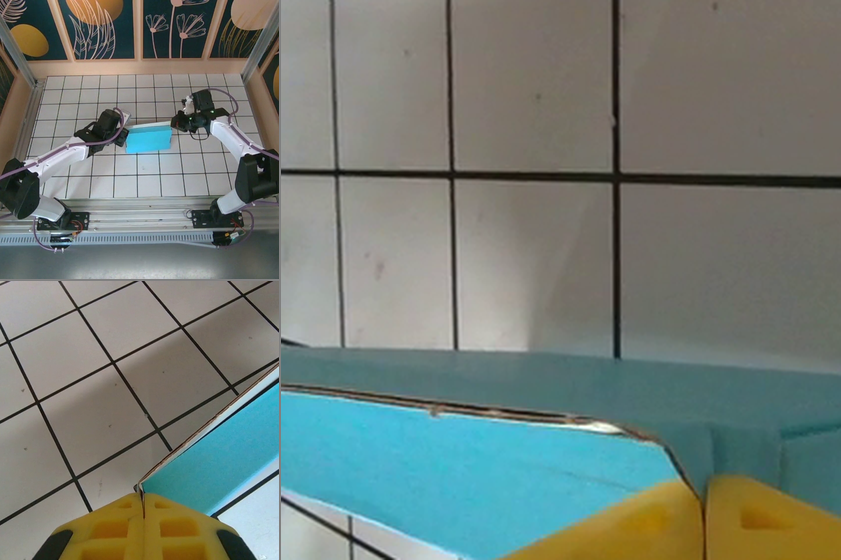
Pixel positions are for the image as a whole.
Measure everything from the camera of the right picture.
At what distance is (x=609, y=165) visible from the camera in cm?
29.1

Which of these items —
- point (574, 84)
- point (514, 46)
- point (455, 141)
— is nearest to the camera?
point (574, 84)

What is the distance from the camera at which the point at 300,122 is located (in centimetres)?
45.7

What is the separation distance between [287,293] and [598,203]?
10.14 inches

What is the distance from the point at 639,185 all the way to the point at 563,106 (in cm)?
4.9

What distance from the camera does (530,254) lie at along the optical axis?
328 millimetres

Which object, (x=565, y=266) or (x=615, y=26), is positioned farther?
(x=565, y=266)

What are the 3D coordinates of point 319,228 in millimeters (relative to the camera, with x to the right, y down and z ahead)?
(-130, -28, 453)

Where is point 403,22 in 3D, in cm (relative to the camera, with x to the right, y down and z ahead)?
(-7.3, -12.1, 37.6)

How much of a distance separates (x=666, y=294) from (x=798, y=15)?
10.5cm

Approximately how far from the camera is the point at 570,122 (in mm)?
303

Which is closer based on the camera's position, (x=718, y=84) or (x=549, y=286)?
(x=718, y=84)

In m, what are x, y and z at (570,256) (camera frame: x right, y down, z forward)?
(0.004, -0.009, 0.311)

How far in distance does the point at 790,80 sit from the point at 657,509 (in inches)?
7.15

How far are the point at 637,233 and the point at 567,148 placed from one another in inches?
1.88

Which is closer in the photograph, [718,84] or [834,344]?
[834,344]

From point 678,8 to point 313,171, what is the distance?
10.33 inches

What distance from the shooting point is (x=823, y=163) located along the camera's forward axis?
226 mm

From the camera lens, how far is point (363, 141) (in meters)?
0.412

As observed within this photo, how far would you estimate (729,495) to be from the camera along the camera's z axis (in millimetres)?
84

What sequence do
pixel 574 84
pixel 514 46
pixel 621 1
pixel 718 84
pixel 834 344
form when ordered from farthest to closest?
pixel 514 46
pixel 574 84
pixel 621 1
pixel 718 84
pixel 834 344

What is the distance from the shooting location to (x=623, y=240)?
28.9 cm

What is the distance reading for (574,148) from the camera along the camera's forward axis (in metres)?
0.303
